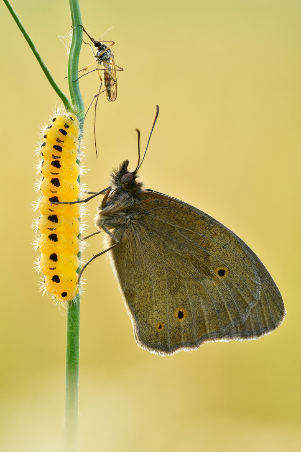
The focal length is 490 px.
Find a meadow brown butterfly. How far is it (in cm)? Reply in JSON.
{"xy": [182, 270], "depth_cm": 6.2}
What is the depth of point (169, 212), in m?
0.063
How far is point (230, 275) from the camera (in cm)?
6.1
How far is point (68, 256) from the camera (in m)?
0.053
